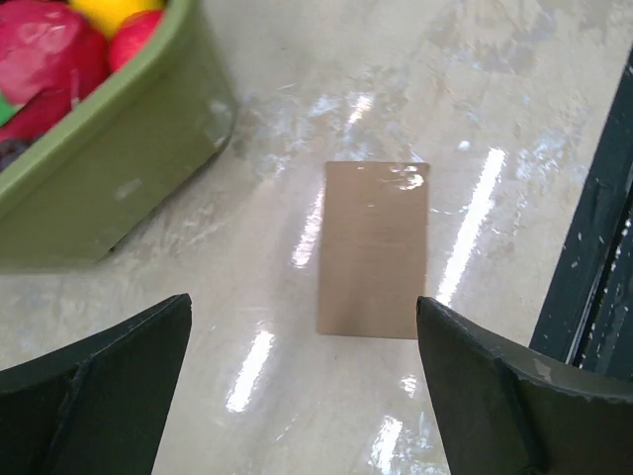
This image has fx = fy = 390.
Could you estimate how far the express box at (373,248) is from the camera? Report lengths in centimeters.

Approx. 22.1 centimeters.

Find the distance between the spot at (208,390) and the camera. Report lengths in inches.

Approx. 12.8 inches.

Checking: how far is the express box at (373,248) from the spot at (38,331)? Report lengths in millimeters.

Approx. 313 millimeters.

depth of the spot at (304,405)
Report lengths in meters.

Approx. 0.320 meters.

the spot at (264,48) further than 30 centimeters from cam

Yes.

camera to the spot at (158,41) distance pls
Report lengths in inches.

Approx. 7.1 inches.

